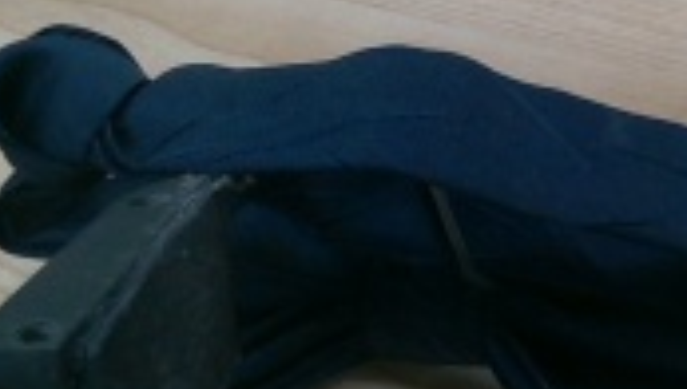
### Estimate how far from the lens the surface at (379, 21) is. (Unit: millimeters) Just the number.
164

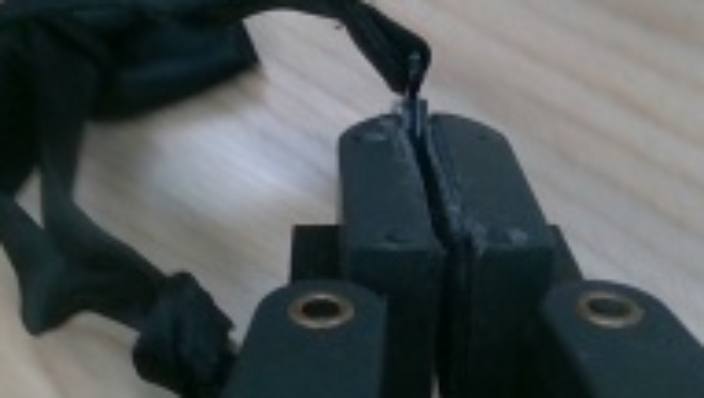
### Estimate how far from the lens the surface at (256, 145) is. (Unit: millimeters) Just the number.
136

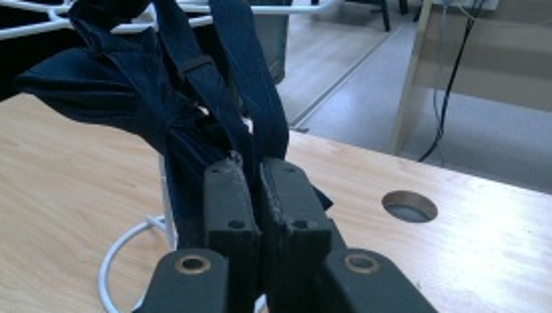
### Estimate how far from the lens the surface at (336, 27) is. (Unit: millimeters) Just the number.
3122

